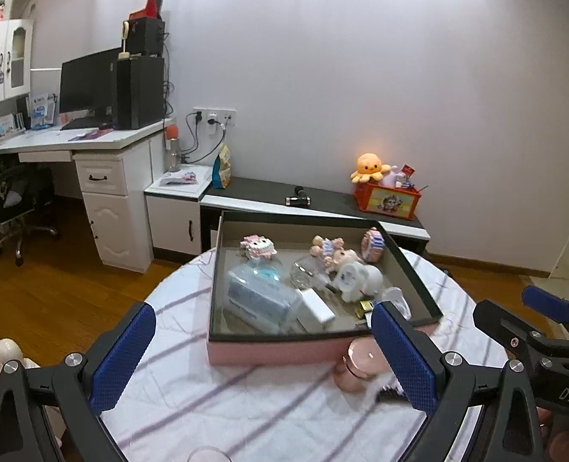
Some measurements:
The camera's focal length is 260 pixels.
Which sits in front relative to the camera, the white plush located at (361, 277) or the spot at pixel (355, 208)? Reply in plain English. Of the white plush located at (361, 277) and the spot at pixel (355, 208), the camera is closer to the white plush located at (361, 277).
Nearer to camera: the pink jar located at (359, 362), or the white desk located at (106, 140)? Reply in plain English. Comparing the pink jar located at (359, 362) with the white desk located at (106, 140), the nearer to the camera is the pink jar.
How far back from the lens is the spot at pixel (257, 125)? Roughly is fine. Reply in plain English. The range from the camera to the spot at pixel (257, 125) is 52in.
